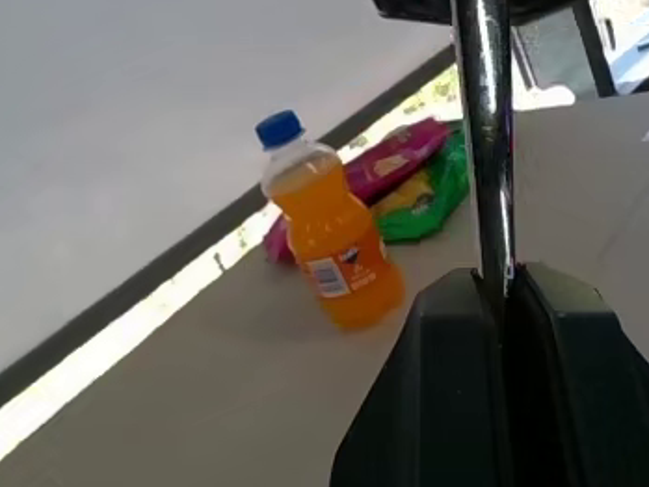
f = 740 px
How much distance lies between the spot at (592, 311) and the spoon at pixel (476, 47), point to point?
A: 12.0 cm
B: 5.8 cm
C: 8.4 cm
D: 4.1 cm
D
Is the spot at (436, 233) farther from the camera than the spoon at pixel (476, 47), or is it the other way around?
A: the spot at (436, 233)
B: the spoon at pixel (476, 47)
A
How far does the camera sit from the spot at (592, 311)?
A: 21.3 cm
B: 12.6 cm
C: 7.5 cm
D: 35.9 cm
C
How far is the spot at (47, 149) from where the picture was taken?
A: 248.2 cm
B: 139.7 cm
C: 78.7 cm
C
